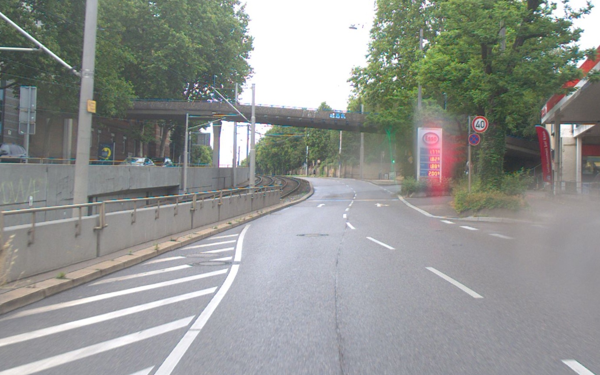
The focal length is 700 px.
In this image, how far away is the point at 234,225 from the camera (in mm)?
21503

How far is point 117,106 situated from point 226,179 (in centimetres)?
1290

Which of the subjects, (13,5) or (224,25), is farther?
(224,25)

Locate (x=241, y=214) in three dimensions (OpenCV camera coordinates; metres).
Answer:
(-2.13, 0.95, 25.98)

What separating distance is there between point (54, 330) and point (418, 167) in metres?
45.9

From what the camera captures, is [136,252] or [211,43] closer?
[136,252]

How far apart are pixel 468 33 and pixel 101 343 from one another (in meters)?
19.2

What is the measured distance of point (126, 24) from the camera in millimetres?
67355

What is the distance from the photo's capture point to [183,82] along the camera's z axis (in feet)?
229

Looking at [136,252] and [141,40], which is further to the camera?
[141,40]

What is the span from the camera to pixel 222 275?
11.0 m

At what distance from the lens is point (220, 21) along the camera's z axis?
74.2m

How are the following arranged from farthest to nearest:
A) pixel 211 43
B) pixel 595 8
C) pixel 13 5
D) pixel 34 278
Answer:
pixel 211 43 > pixel 13 5 > pixel 595 8 > pixel 34 278

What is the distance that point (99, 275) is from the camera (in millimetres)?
10714

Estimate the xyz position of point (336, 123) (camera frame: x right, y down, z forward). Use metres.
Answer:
(3.14, -5.17, 59.46)

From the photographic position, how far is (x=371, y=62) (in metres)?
63.8

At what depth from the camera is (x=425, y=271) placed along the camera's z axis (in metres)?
11.1

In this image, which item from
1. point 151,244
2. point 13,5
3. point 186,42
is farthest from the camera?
point 186,42

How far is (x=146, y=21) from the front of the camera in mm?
67576

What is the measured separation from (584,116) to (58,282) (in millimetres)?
38115

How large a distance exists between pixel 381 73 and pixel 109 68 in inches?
900

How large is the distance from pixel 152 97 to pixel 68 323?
6210cm

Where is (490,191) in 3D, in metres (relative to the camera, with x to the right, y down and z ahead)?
(7.12, 0.14, 25.86)
